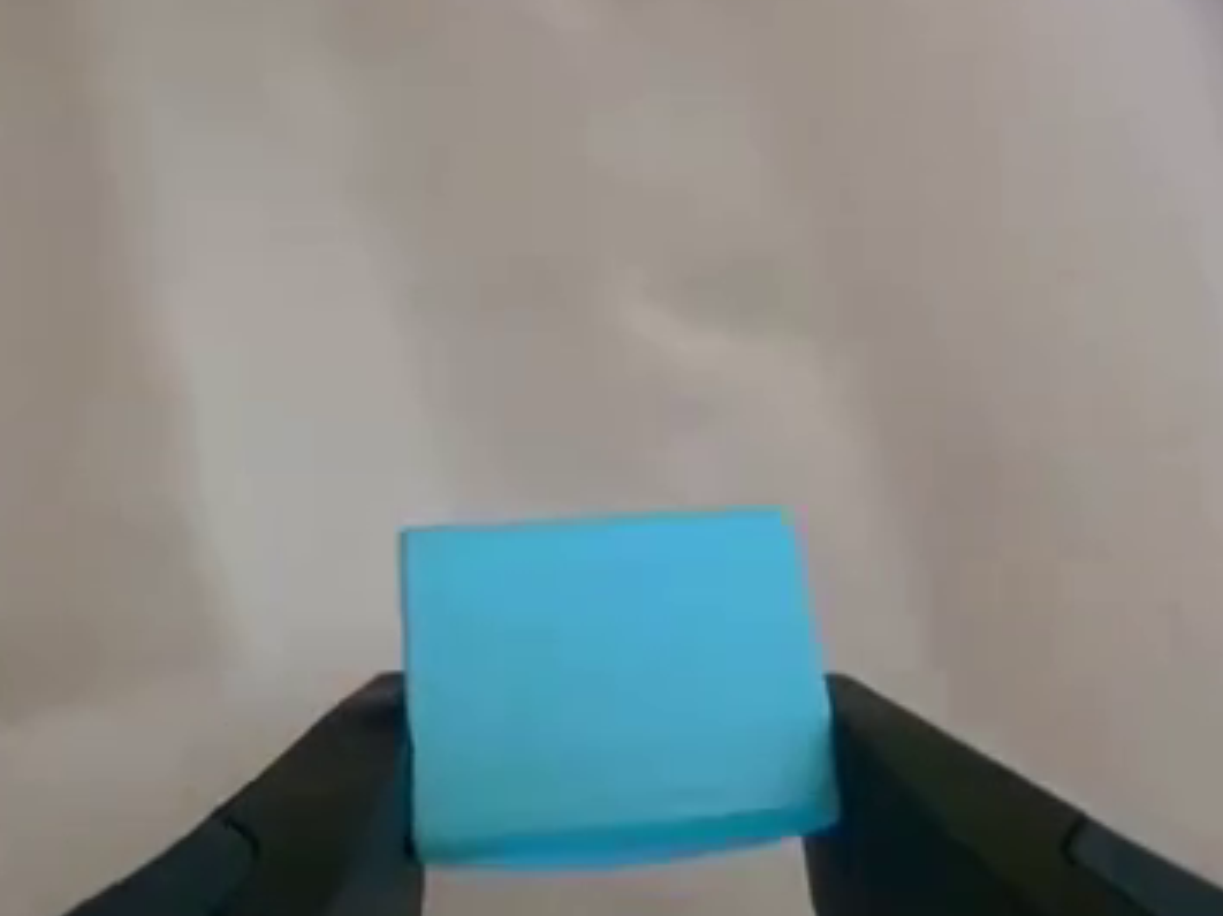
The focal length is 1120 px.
2 centimeters wide hole, the light blue block near (616, 675) pass or not
Return a boolean.

false

Tell me the distance from the viewpoint to the light blue block near (616, 675).

about 9.2 centimeters

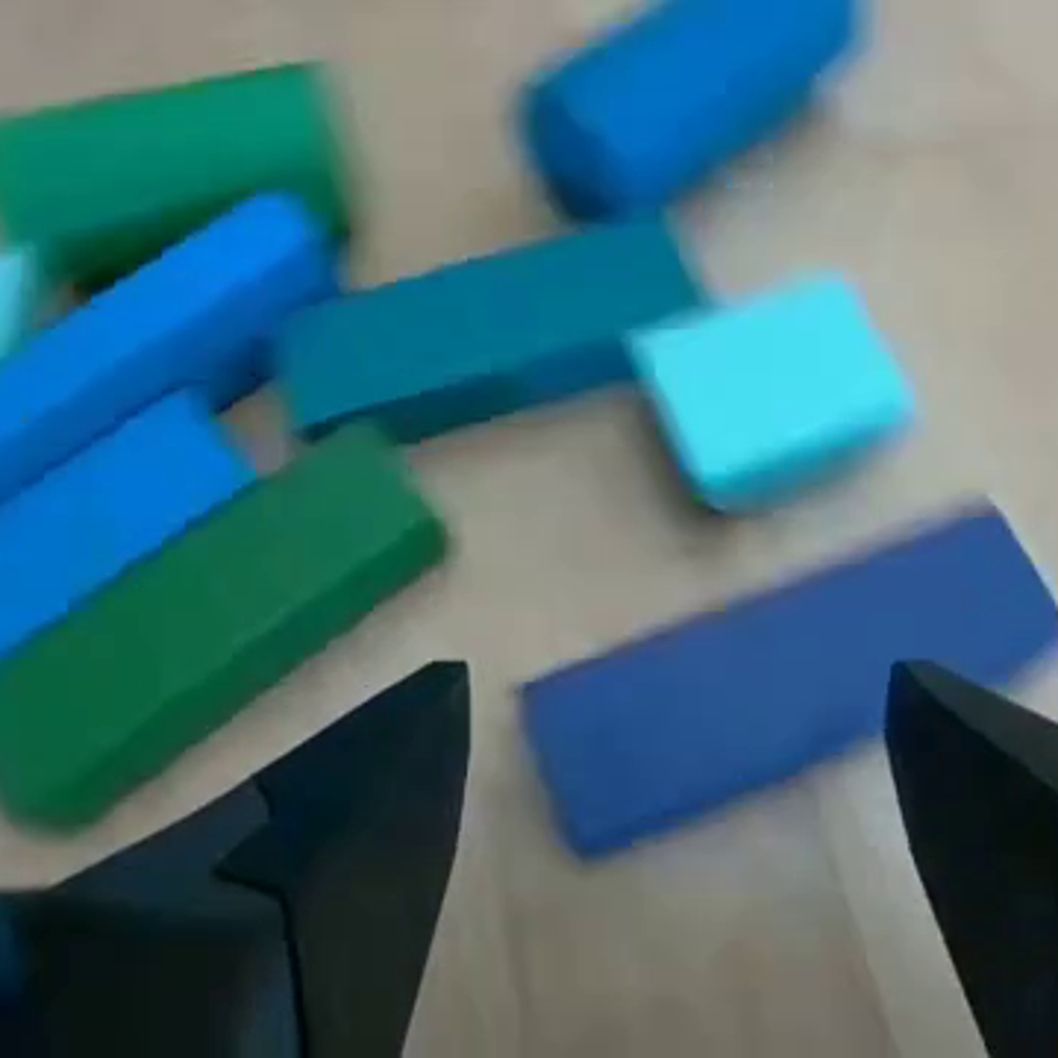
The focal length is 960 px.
Tell me the distance from the viewpoint to the blue cylinder near (692, 83).

about 16.3 centimeters

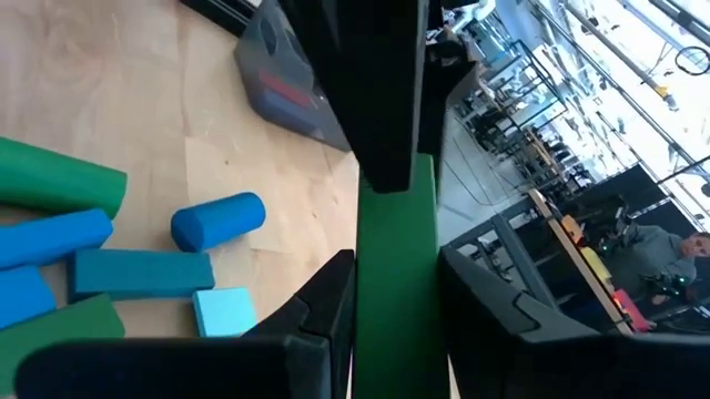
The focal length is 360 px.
Tell me the distance from the viewpoint to the blue cylinder near (213, 222).

about 23.3 centimeters

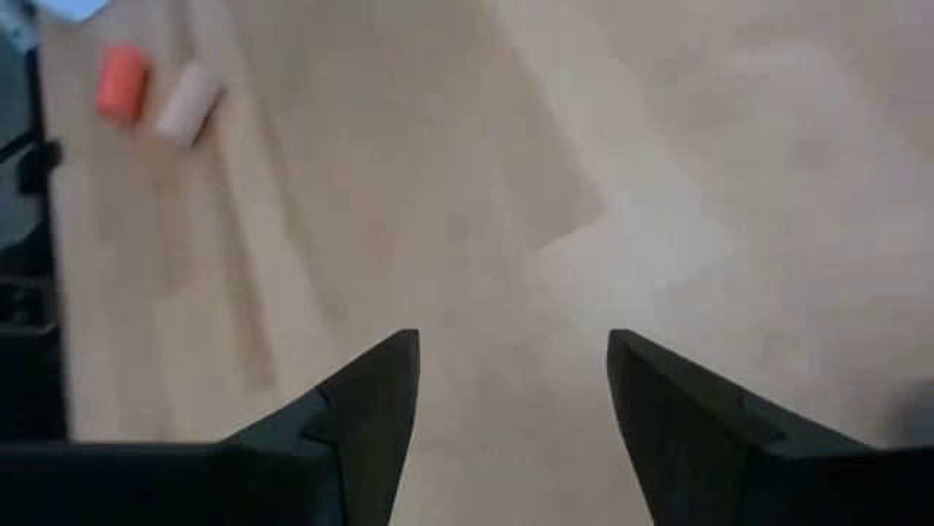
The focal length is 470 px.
Tell me the distance from the viewpoint to the tan cylinder near (193, 100).

about 36.7 centimeters

